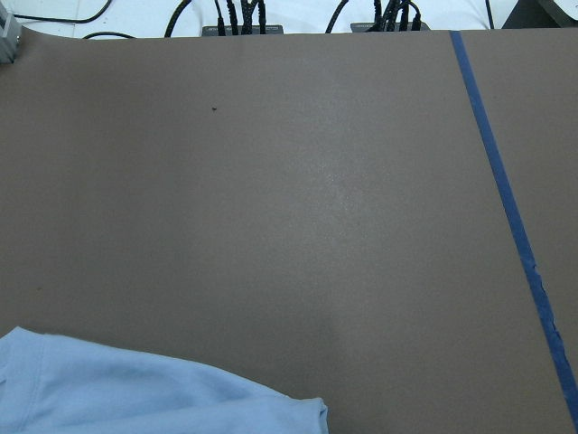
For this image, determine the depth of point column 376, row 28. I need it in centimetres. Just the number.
45.5
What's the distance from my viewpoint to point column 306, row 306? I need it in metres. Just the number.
0.270
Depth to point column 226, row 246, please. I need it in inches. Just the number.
11.2
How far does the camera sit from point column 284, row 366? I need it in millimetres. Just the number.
253
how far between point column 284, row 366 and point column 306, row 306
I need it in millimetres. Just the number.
39
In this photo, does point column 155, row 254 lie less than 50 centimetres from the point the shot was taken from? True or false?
true
